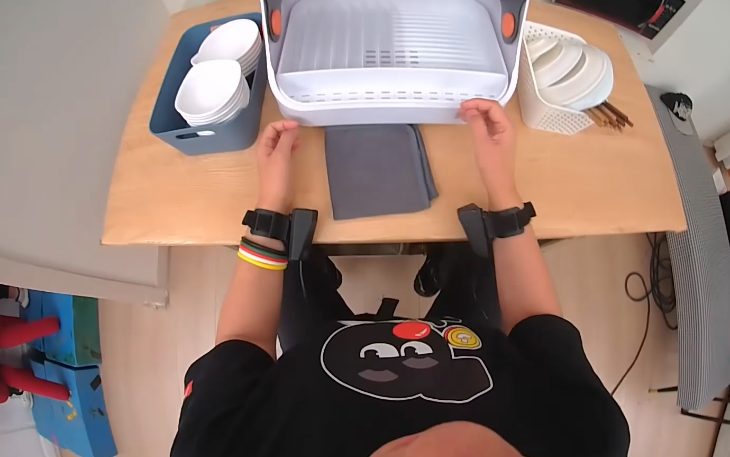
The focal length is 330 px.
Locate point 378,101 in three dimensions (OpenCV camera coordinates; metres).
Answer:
(0.018, -0.193, 0.467)

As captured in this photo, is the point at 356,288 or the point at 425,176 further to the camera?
the point at 356,288

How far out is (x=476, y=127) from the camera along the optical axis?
35.4cm

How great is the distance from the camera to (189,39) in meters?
0.445

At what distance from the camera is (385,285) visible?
4.028 feet

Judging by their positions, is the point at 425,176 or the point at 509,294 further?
the point at 425,176

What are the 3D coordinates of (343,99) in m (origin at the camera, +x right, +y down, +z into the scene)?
(-0.035, -0.197, 0.470)

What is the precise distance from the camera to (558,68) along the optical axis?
413mm

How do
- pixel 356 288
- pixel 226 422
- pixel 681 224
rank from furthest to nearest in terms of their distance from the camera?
pixel 356 288
pixel 681 224
pixel 226 422

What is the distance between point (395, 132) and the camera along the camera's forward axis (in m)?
0.473

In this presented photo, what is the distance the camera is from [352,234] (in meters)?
0.456

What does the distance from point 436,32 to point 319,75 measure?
231 millimetres

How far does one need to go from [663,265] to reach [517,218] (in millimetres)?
1708

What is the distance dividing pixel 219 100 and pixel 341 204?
22.8 centimetres

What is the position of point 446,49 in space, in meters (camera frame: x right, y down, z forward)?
(0.139, -0.317, 0.498)

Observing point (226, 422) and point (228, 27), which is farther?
point (228, 27)

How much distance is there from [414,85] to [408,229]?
0.226 m

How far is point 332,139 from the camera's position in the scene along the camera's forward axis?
0.485 metres

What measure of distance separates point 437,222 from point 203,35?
0.526 m

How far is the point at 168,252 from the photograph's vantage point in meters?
1.327

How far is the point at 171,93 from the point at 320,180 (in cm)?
28.7

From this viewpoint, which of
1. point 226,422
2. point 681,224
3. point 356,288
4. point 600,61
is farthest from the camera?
point 356,288

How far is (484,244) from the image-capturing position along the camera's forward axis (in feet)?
1.345
